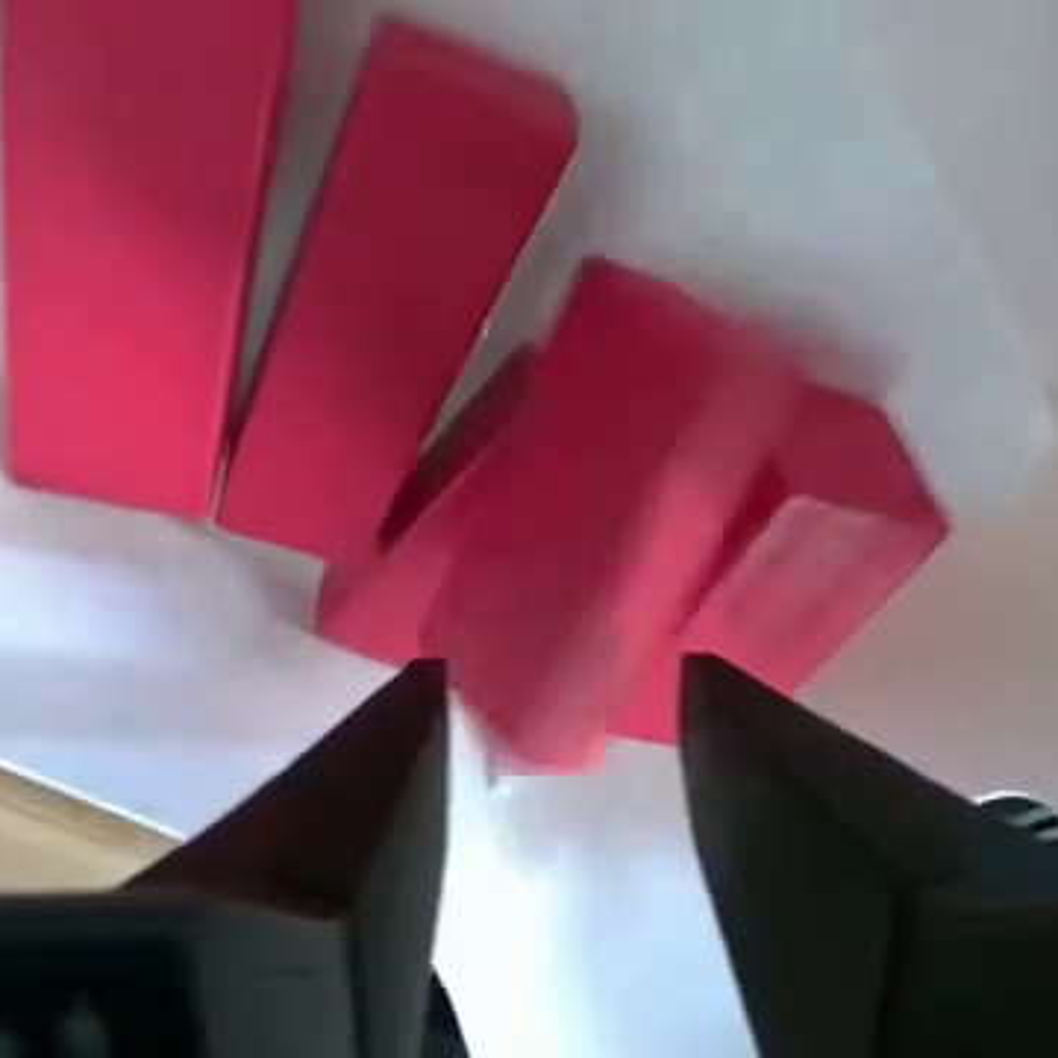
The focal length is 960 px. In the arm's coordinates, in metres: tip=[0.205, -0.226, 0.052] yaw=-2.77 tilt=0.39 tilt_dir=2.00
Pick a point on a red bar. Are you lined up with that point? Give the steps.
Red bar: at (630, 454)
Going straight down, the gripper lands at: (566, 610)
Offset right in the picture ≈ 0.009 m
Offset up in the picture ≈ 0.017 m
Picture right, in the arm's axes = (cos(yaw), sin(yaw)) = (cos(-2.77), sin(-2.77)) = (-0.932, -0.363)
Picture up, in the arm's axes = (-sin(yaw), cos(yaw)) = (0.363, -0.932)
Move = offset right · picture right + offset up · picture up = 0.009 · (-0.932, -0.363) + 0.017 · (0.363, -0.932) = (-0.002, -0.019) m
Target = tip + move = (0.205, -0.226) + (-0.002, -0.019) = (0.203, -0.245) m
Length of the move = √((-0.002)² + (-0.019)²) = 0.019 m
Lined up (within 0.02 m)? 0.019 < 0.02, so yes
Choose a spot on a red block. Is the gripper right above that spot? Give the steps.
Red block: at (142, 77)
Going straight down, the gripper lands at: (566, 610)
Offset right in the picture ≈ -0.045 m
Offset up in the picture ≈ 0.055 m
Picture right, in the arm's axes = (cos(yaw), sin(yaw)) = (cos(-2.77), sin(-2.77)) = (-0.932, -0.363)
Picture up, in the arm's axes = (-sin(yaw), cos(yaw)) = (0.363, -0.932)
Move = offset right · picture right + offset up · picture up = -0.045 · (-0.932, -0.363) + 0.055 · (0.363, -0.932) = (0.062, -0.035) m
Target = tip + move = (0.205, -0.226) + (0.062, -0.035) = (0.267, -0.261) m
Length of the move = √(0.062² + (-0.035)²) = 0.071 m
Lined up (within 0.02 m)? 0.071 ≥ 0.02, so no
